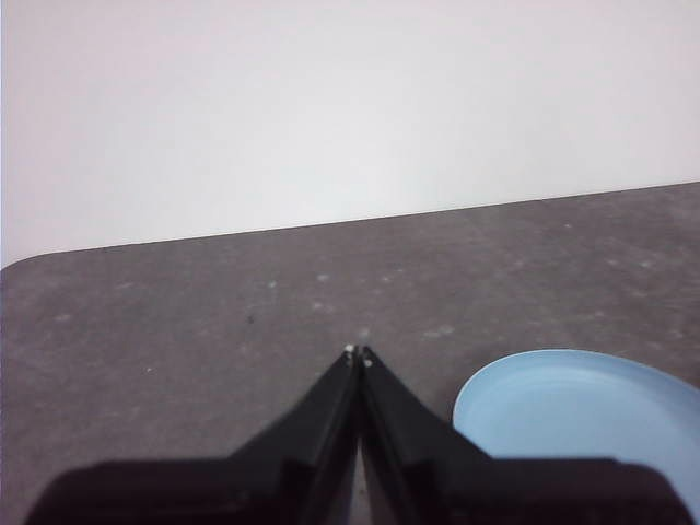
> Checking: how far is the plate located at (580,420) from my camera right now? A rough figure will do.
0.40m
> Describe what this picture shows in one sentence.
A light blue plate sits on a dark, mottled tabletop in front of a plain pale wall, with dark gripper fingers reaching in from the bottom.
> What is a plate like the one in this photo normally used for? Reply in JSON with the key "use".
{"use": "holding or serving food"}
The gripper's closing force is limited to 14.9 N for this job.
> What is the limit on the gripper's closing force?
The closing force is limited to 14.9 N.
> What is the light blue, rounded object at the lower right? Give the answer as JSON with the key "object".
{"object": "plate"}
